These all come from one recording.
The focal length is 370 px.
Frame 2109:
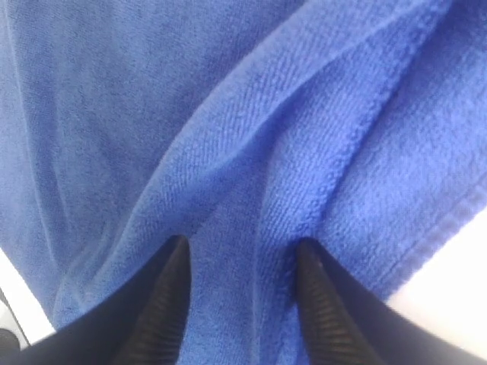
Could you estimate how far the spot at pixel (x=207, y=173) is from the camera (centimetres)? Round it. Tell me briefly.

About 13 cm.

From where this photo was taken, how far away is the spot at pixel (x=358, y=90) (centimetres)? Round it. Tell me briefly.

Roughly 10 cm.

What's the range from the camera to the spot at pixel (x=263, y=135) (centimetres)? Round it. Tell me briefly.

12 cm.

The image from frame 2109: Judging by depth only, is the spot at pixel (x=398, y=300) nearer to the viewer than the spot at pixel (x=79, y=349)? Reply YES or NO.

NO

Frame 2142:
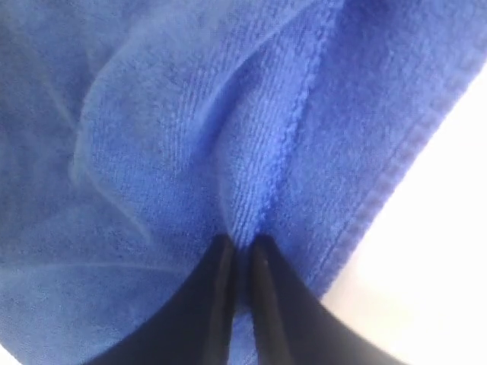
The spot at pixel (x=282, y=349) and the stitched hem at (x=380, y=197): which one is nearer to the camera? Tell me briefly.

The spot at pixel (x=282, y=349), it seems.

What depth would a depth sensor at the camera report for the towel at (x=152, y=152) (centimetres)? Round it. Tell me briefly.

12 cm.

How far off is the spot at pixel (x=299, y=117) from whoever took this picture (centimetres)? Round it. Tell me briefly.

About 11 cm from the camera.

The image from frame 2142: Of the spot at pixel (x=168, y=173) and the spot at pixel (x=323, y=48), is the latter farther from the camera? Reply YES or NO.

NO

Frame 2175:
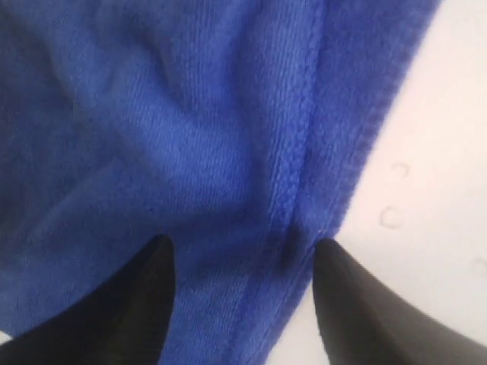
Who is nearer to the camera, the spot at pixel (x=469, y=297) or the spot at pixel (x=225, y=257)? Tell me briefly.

the spot at pixel (x=469, y=297)

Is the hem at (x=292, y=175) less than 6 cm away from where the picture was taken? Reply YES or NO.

NO

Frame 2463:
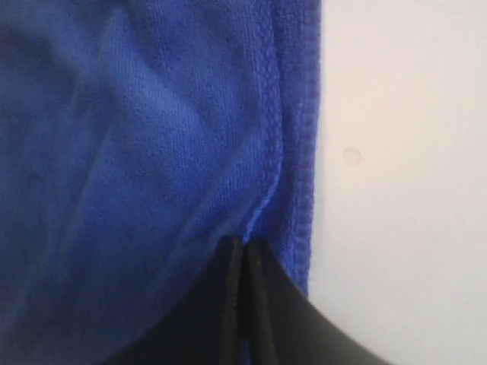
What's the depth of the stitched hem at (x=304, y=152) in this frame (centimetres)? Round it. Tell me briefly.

Roughly 12 cm from the viewpoint.

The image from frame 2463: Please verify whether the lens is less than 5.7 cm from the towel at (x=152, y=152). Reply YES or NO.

NO

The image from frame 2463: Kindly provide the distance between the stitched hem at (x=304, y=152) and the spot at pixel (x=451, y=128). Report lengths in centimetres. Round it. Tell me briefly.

4 cm

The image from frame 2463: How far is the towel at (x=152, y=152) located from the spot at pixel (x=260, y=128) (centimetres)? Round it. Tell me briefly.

Straight line: 4 cm.

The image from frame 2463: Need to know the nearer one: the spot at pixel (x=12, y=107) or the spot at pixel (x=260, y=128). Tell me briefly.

The spot at pixel (x=260, y=128), by the look of it.

